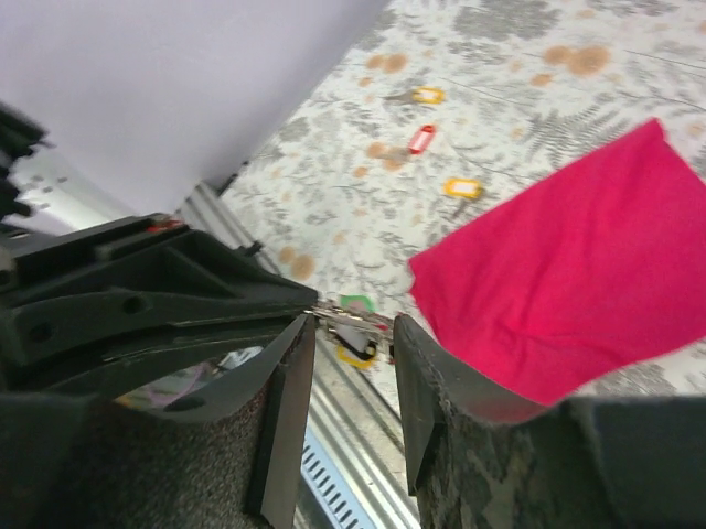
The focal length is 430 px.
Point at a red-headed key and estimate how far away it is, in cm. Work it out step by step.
Location: (420, 139)
Edges: (412, 155), (430, 124)
Apparent size = √((430 − 412)² + (155 − 124)²) = 36 px
Real size ≈ 5.1 cm
Depth = focal length × real size ÷ apparent size = 430 × 5.1 ÷ 36 = 60.9 cm
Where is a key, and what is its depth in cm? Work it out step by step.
Location: (463, 189)
Edges: (444, 184), (482, 191)
Apparent size = √((482 − 444)² + (191 − 184)²) = 39 px
Real size ≈ 5.0 cm
Depth = focal length × real size ÷ apparent size = 430 × 5.0 ÷ 39 = 55.1 cm
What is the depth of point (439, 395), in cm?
8.1
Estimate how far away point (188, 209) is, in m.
0.795
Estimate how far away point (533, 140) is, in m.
0.520
